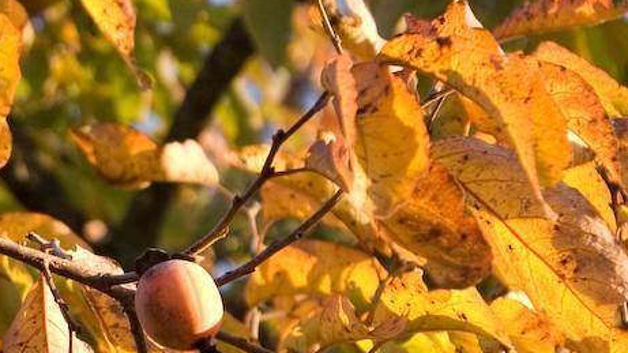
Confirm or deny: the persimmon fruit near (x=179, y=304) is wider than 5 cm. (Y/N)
N
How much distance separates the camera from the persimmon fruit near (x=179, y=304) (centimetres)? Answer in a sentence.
It's about 84.2 cm away.
